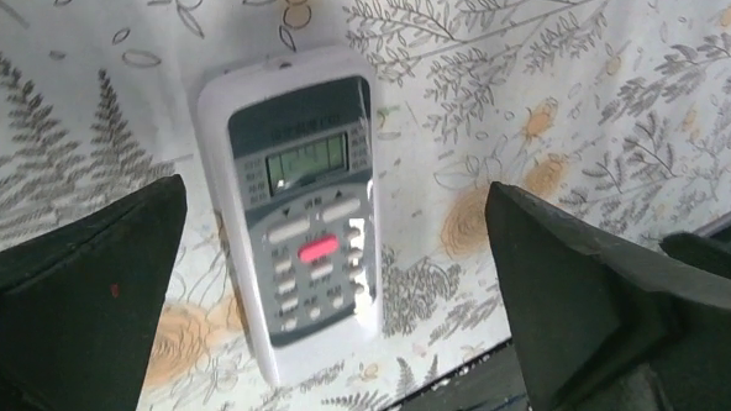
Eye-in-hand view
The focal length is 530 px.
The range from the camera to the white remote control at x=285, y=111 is 15.2 cm.
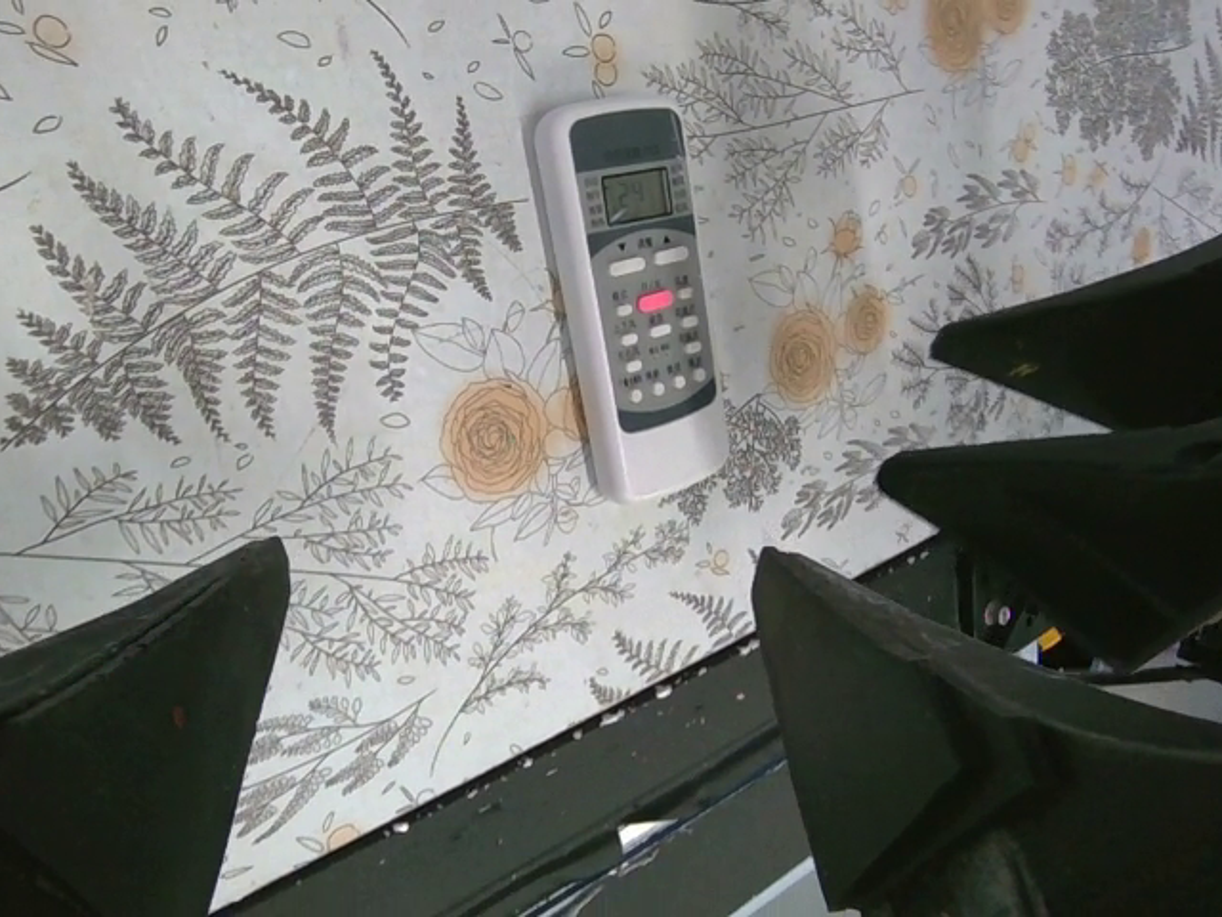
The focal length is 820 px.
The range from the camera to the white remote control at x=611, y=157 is 26.1 cm.
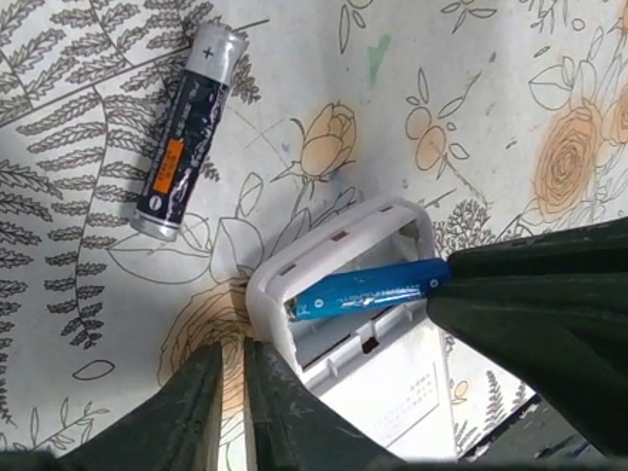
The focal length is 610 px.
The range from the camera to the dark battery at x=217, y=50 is 11.4 cm.
